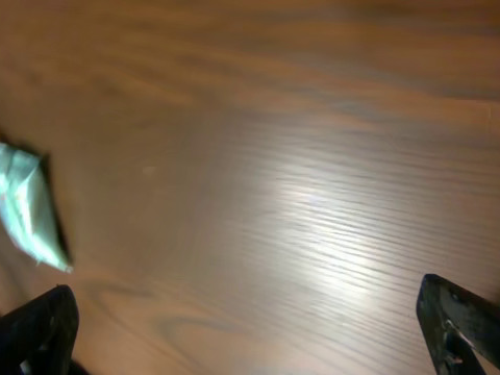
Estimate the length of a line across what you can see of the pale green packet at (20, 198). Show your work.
Real size ~ 12.4 cm
Opposite edges: (4, 143), (39, 261)
Size in the image = sqrt((39 - 4)**2 + (261 - 143)**2) = 123 px
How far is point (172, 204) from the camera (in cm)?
25.8
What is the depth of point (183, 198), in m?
0.251
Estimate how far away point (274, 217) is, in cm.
22.0
